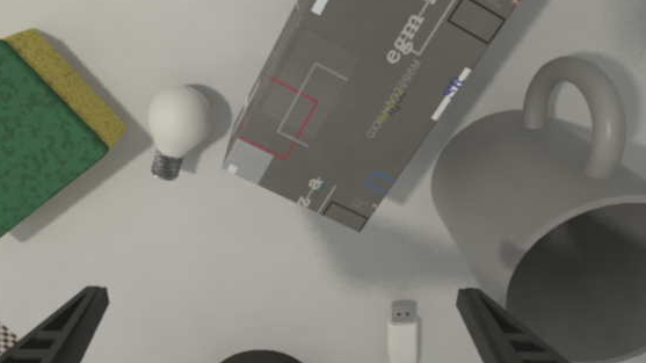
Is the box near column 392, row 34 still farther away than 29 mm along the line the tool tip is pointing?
Yes.
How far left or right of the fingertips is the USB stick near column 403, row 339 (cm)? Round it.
Seen from the wrist camera, the USB stick near column 403, row 339 is offset from the fingertips by 7 cm to the right.
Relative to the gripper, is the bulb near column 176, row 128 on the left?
Yes.
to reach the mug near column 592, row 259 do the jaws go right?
Yes.
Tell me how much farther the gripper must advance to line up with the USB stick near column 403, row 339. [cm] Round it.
Ignoring sideways offset, the USB stick near column 403, row 339 is ahead of the fingertips along the gripper's axis by 12 cm.
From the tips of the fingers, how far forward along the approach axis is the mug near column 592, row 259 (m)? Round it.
The mug near column 592, row 259 lies ahead of the gripper tips, along the gripper axis, by 0.08 m.
